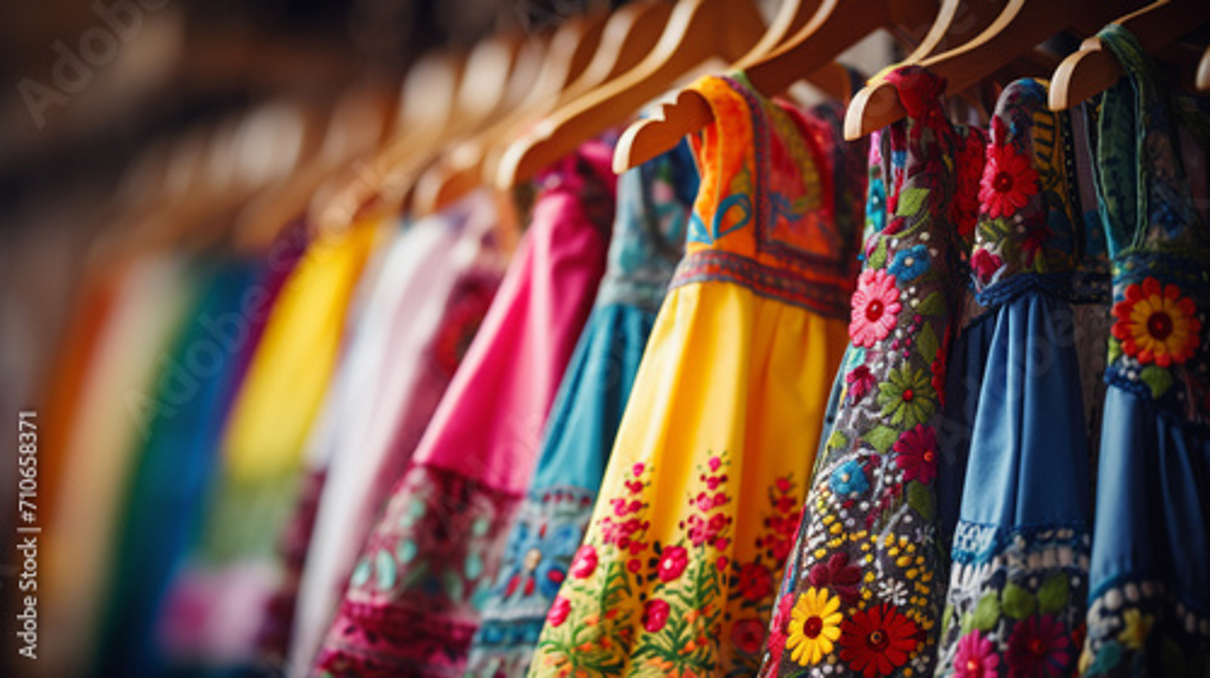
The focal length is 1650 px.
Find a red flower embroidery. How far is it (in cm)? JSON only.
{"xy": [1157, 323], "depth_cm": 144.5}
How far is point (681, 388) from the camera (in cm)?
171.5
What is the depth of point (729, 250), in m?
1.750
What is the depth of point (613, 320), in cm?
187.0
